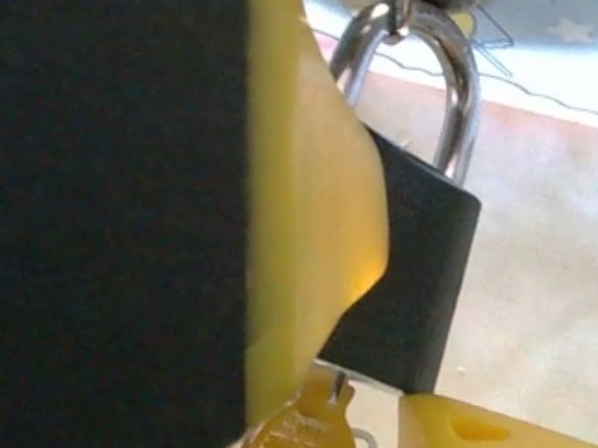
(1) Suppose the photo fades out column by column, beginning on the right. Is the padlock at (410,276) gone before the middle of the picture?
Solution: yes
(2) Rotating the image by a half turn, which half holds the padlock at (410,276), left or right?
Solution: left
